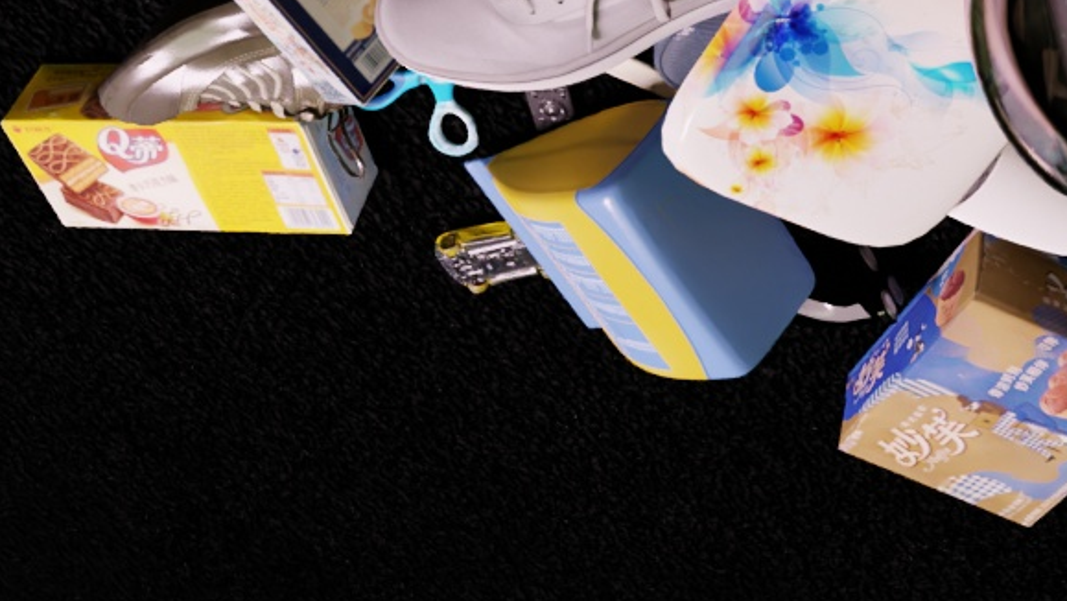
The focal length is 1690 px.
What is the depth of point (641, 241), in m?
1.03
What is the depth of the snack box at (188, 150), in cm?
116.4
